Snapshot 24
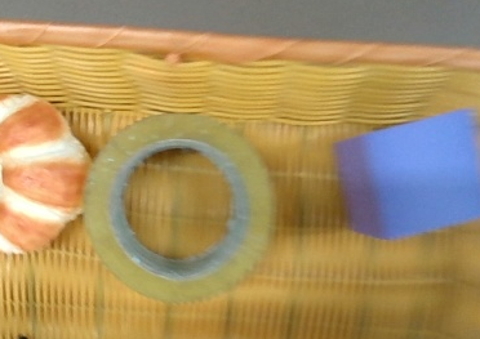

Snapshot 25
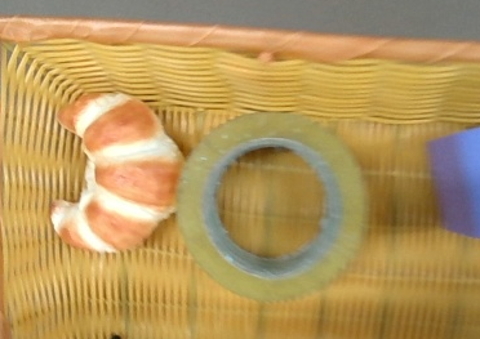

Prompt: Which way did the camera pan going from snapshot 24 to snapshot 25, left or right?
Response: Left

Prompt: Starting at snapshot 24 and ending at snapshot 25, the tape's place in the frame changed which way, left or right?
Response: Right

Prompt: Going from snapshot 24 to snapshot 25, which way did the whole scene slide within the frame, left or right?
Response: Right

